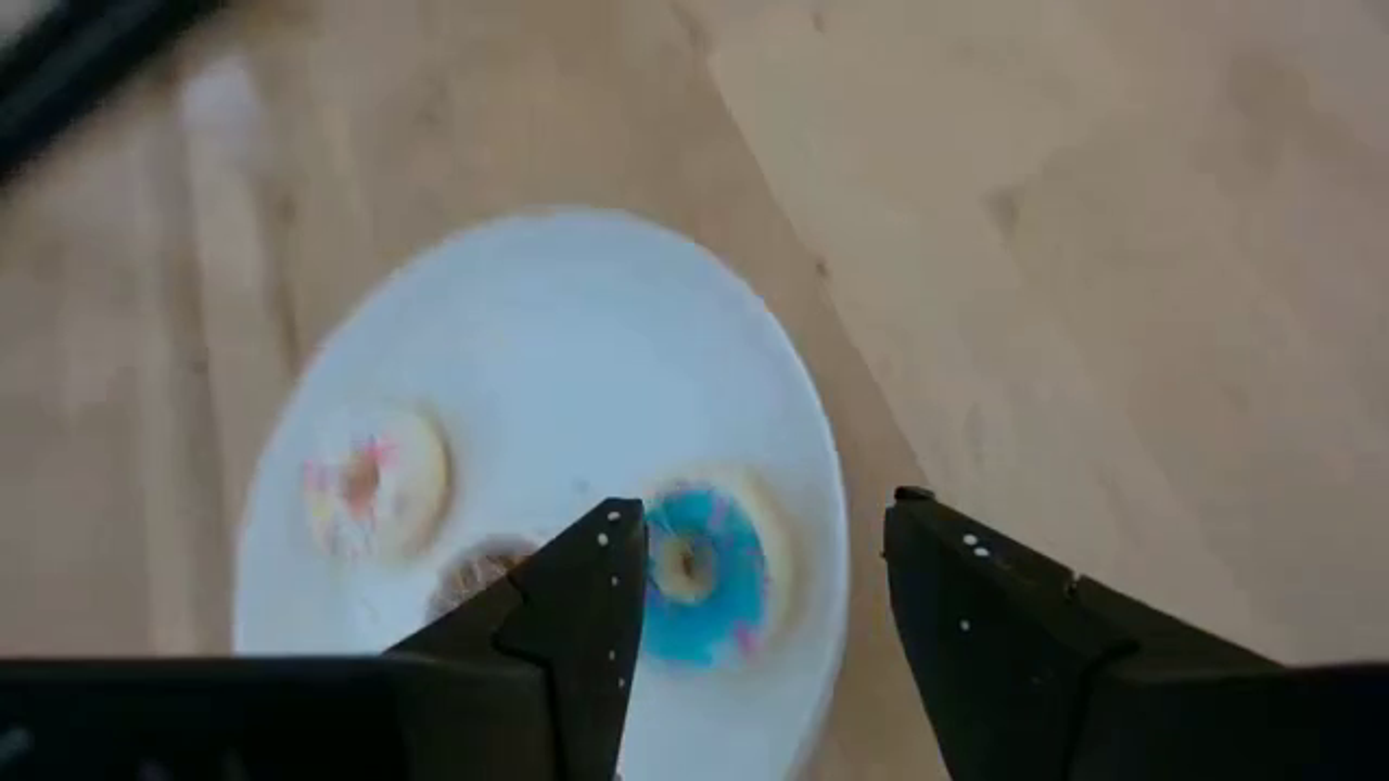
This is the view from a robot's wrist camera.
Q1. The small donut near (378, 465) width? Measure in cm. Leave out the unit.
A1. 4.6

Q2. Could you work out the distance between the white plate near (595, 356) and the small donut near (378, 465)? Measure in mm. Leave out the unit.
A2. 86

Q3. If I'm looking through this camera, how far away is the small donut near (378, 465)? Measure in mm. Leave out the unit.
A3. 233

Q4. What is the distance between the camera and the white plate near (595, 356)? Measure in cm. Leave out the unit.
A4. 21.2

